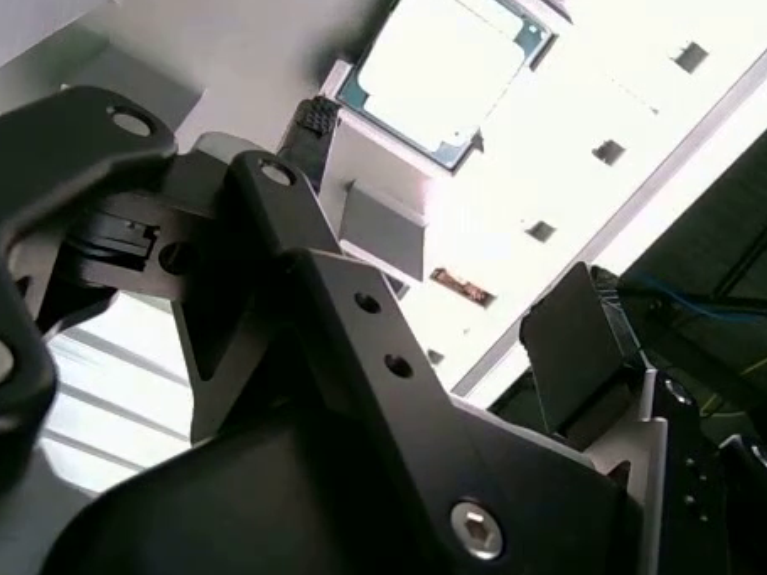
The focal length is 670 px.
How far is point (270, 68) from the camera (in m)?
0.226
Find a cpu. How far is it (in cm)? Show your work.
Position in the image: (445, 63)
Edges: (383, 26), (497, 101)
Size in the image = sqrt((497 - 383)**2 + (101 - 26)**2) = 136 px
Physical size ~ 4.3 cm
Depth = focal length * physical size / size in the image = 670 * 4.3 / 136 = 21.2 cm
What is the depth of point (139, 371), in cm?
32.1
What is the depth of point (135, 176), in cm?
9.7
